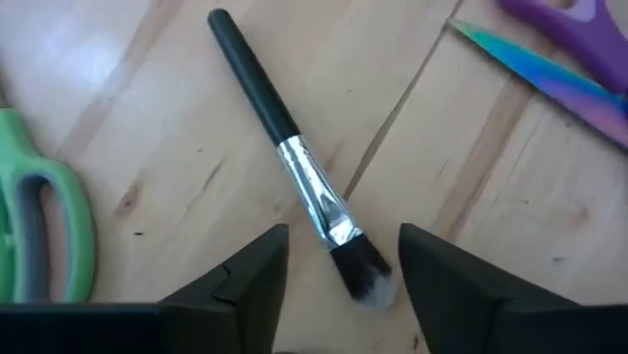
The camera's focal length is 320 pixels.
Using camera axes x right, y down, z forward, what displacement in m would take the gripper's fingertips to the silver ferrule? (-0.004, -0.004, 0.010)
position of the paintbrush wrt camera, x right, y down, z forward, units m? (0.018, 0.033, 0.116)
